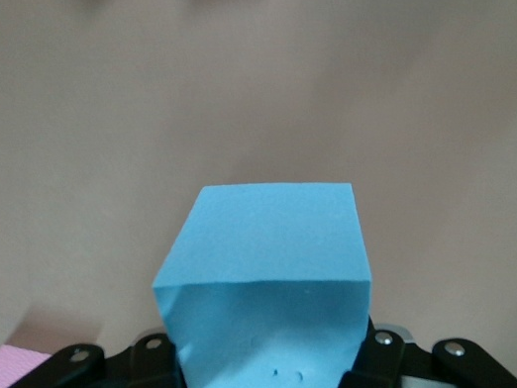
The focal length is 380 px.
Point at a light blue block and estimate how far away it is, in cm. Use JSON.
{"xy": [260, 286], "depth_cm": 9.9}
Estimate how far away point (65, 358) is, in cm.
10.3
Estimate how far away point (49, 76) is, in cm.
27.1
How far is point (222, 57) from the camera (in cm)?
28.4
